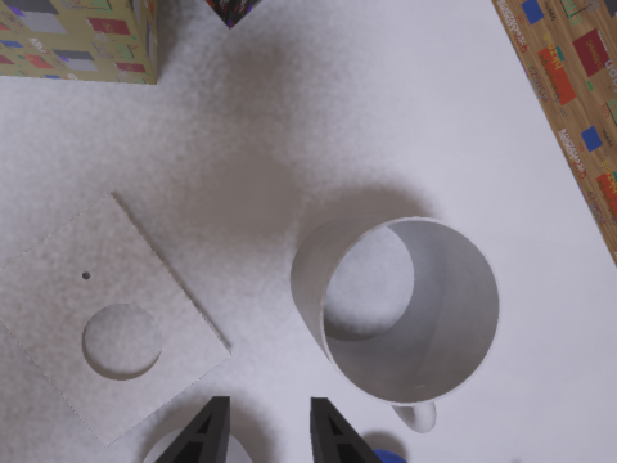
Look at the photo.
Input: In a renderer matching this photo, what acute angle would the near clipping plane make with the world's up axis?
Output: 76 degrees.
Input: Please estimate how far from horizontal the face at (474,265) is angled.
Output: 89 degrees.
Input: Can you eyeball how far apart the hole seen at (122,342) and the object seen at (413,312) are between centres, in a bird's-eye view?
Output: 13 centimetres.
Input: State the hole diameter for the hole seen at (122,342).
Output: 4 centimetres.
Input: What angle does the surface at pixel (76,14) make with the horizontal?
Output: 90 degrees.
